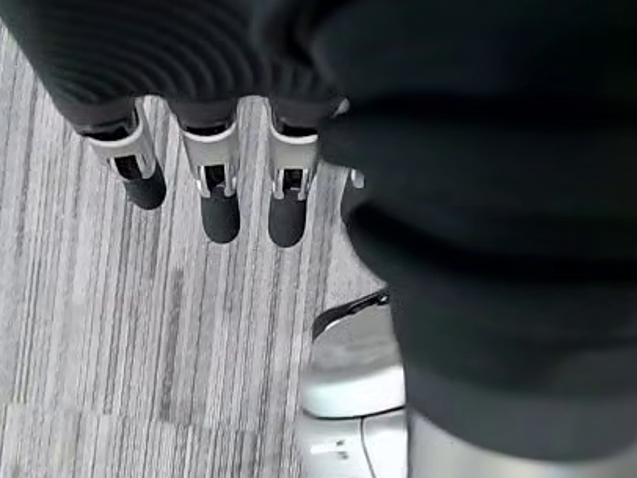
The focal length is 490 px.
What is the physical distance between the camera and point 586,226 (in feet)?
0.24

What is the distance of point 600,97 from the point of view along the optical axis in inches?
3.12

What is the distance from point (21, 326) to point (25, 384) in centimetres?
7.1

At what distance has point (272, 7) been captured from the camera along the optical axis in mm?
67

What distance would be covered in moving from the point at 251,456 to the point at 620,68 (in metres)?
0.54

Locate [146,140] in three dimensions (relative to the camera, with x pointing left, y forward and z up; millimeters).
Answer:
(47, 135, 27)

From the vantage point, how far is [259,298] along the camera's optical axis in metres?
0.55

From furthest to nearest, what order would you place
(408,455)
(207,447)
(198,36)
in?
(207,447)
(408,455)
(198,36)

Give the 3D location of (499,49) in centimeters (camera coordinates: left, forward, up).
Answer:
(-2.6, 8.0, 2.8)

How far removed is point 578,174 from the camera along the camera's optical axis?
83mm

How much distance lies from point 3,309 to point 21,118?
0.23 metres

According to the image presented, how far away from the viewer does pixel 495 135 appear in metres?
0.08

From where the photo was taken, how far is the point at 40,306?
0.55 metres

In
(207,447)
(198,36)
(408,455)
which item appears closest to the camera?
(198,36)

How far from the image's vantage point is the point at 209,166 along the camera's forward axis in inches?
6.59

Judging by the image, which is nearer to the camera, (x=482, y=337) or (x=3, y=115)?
(x=482, y=337)

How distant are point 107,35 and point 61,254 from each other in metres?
0.56

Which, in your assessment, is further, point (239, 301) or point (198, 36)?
point (239, 301)

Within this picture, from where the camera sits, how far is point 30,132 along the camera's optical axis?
22.69 inches

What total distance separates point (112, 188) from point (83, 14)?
538 millimetres

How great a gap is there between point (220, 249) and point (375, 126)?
0.49 meters

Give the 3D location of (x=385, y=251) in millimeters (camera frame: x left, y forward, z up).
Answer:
(-12, 89, -2)

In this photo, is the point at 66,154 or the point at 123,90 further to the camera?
the point at 66,154
